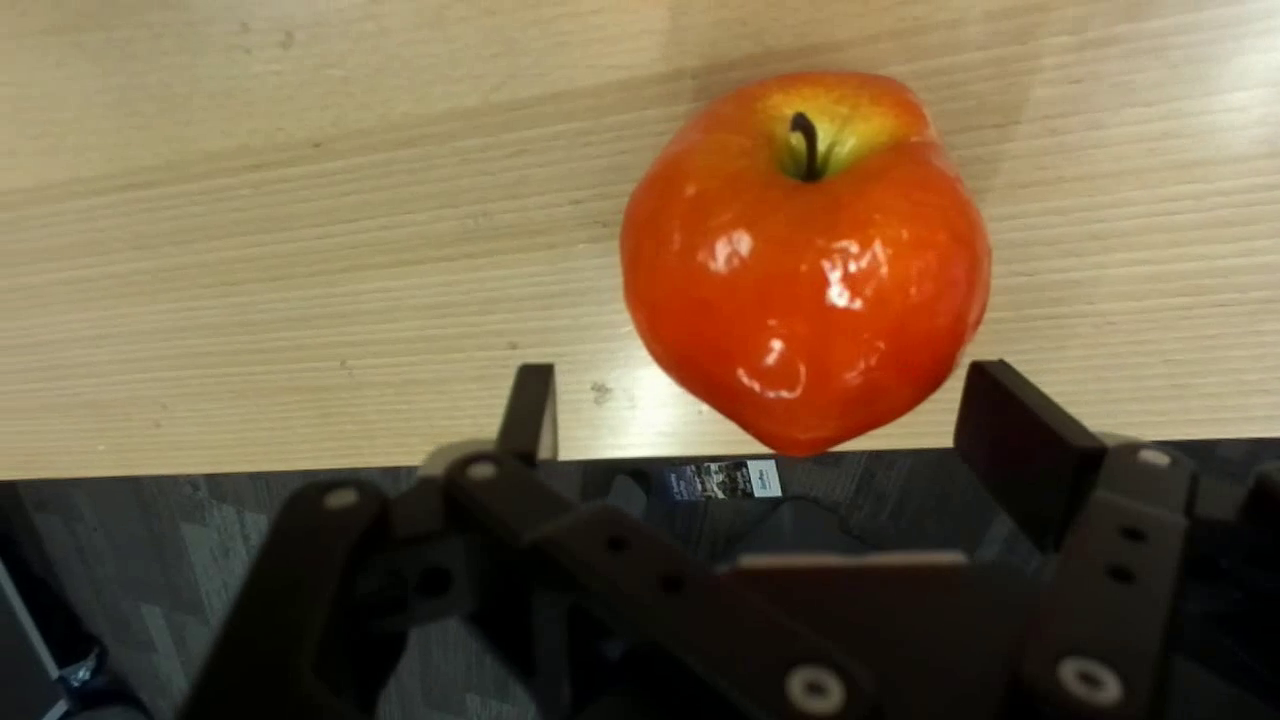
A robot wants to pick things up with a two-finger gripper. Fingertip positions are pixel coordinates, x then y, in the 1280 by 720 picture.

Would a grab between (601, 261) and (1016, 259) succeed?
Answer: Yes

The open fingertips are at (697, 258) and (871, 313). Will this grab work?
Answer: No

